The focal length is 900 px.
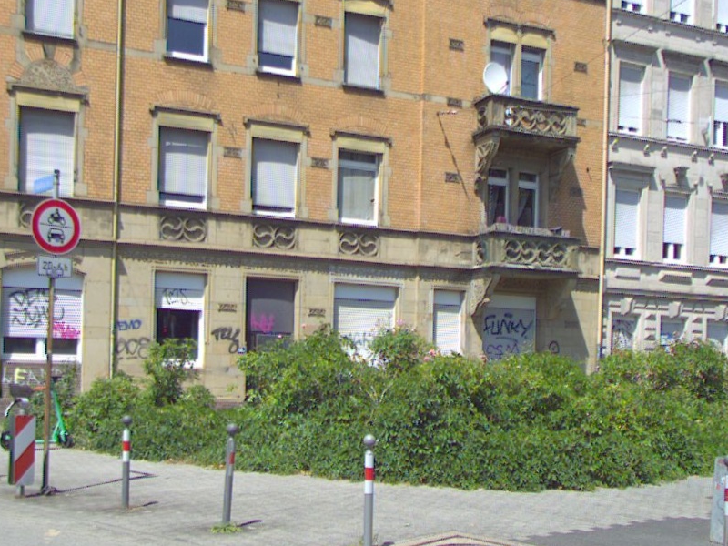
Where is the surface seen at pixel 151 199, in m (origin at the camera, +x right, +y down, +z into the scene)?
(-4.93, -1.63, 20.91)

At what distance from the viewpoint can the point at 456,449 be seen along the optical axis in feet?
36.6

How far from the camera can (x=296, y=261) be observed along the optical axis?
22.4 metres

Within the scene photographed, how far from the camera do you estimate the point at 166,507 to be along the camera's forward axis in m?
8.81

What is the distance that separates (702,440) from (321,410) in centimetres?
561

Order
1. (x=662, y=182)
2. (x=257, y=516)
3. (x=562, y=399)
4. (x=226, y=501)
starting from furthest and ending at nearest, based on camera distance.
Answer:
(x=662, y=182)
(x=562, y=399)
(x=226, y=501)
(x=257, y=516)

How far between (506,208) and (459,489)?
15.5 m

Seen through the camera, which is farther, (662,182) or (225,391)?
(662,182)

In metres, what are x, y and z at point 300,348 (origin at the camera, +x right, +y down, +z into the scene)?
(-0.97, 1.13, 13.82)

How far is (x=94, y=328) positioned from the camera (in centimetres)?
1995

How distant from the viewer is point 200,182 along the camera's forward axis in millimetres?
21642

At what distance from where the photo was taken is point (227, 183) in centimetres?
2177

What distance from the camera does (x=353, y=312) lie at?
76.2ft

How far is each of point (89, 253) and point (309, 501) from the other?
1234 centimetres

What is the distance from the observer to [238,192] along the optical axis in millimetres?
21854

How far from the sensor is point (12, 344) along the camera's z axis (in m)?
19.4

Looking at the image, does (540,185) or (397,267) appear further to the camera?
(540,185)

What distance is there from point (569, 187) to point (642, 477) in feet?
50.4

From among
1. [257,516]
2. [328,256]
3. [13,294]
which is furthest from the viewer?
[328,256]

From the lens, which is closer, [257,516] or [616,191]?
[257,516]

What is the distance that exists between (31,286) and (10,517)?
40.3 ft

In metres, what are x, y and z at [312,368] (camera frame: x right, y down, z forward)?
(-0.77, 1.37, 13.40)

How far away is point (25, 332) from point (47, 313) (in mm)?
658
